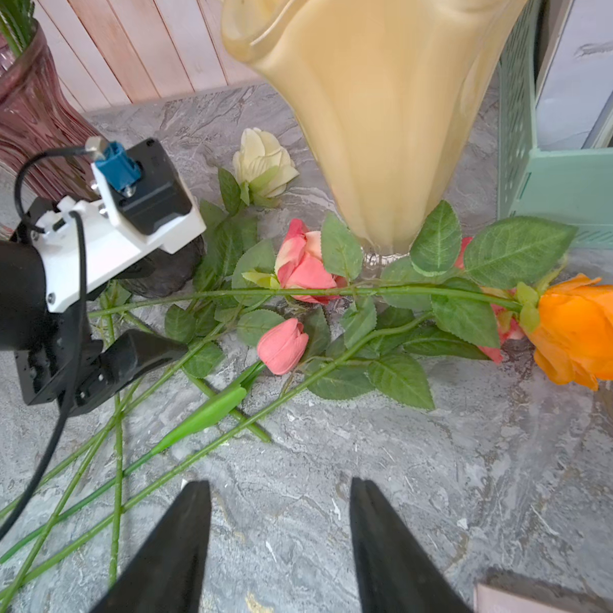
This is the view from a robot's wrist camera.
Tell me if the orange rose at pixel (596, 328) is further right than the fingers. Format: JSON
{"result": true}

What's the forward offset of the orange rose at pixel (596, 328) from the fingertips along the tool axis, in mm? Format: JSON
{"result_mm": 106}

